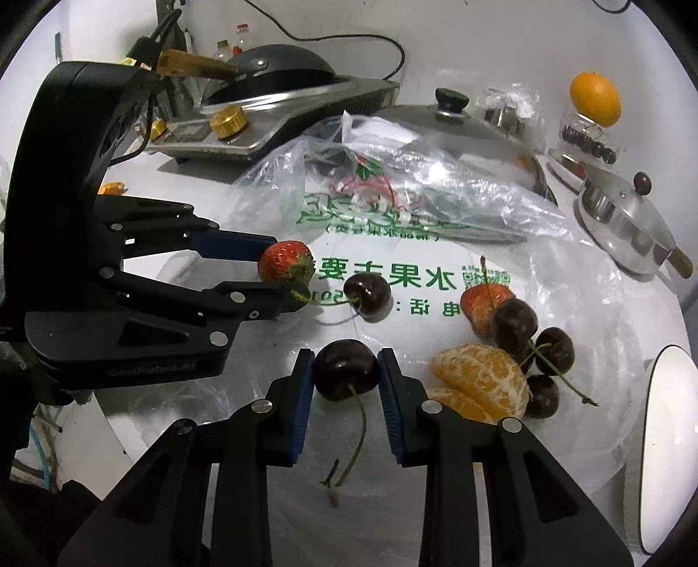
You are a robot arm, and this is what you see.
So how far away from us is point (311, 456) in this picture? (Unit: cm) Reply in plain English. About 11.3 cm.
Nearer to camera: point (385, 69), or point (270, 497)? Reply in plain English. The nearer one is point (270, 497).
Please compute the straight-line distance between point (359, 479) and point (385, 69). (Unit: cm) Reply in plain English. That's roughly 68.4 cm.
If you measured straight from point (477, 162) to point (556, 424) with a ruler, what would you get? (Unit: cm) Reply in plain English. Somewhere around 23.9 cm.
Depth of point (359, 479) from the viewer? (Unit: cm) Reply in plain English. Maybe 10.4 cm.
